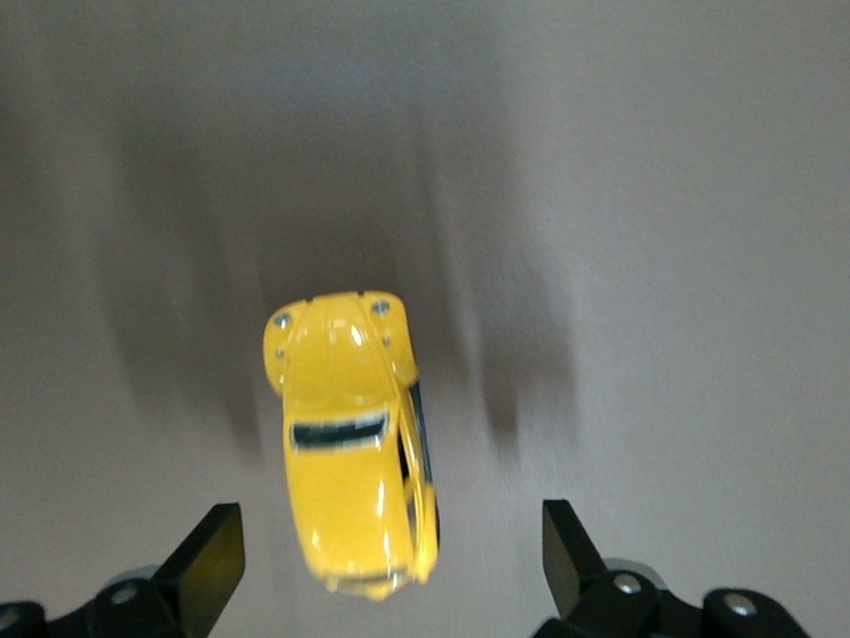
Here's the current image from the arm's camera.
From this vantage point, how far off is the yellow beetle car at (353, 437)?
(A) 26 cm
(B) 14 cm

B

Please say whether the yellow beetle car at (353, 437) lies to the right of the robot's hand.
(A) Yes
(B) No

B

How much up-down offset separates the yellow beetle car at (353, 437) from the TCP's approach line in the tool frame?
(A) 3 cm up
(B) 3 cm down

A

